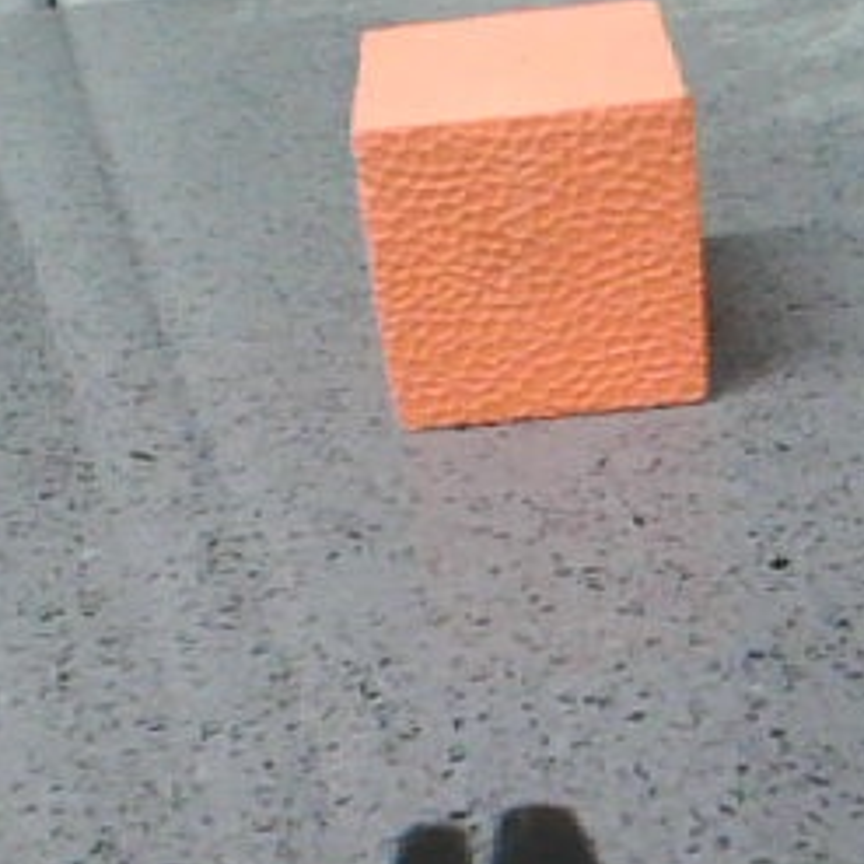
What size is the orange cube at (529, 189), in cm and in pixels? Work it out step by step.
Actual span: about 8.0 cm
Opposite edges: (511, 16), (554, 416)
Apparent span = sqrt((554 - 511)^2 + (416 - 16)^2) = 402 px
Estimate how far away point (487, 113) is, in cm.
29.4
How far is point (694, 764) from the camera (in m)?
0.233
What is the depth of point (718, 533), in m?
0.282
